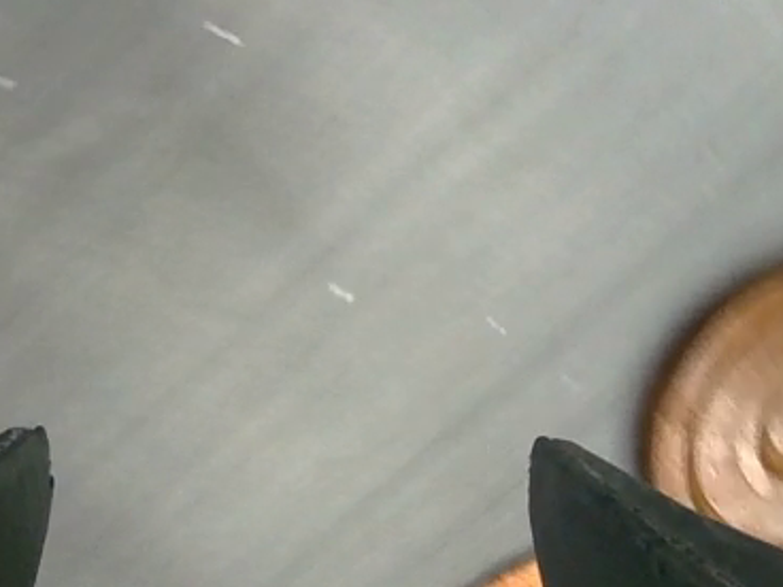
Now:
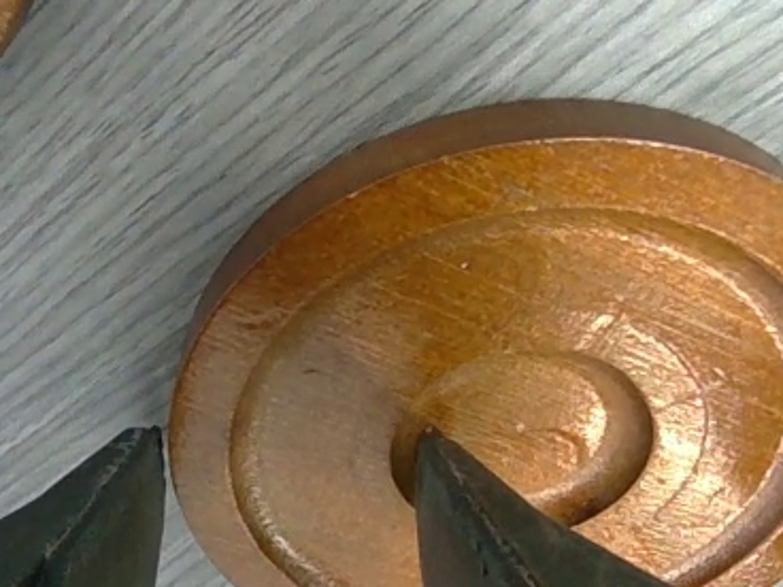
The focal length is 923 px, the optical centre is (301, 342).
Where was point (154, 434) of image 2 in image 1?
on the gripper
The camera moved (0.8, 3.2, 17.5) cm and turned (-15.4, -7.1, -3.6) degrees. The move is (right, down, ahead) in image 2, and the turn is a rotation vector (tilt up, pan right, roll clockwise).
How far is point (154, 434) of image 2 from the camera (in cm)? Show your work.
Match in image 1: it moves with the camera, so can't triangulate
Depth by eye ≈ 14.4 cm
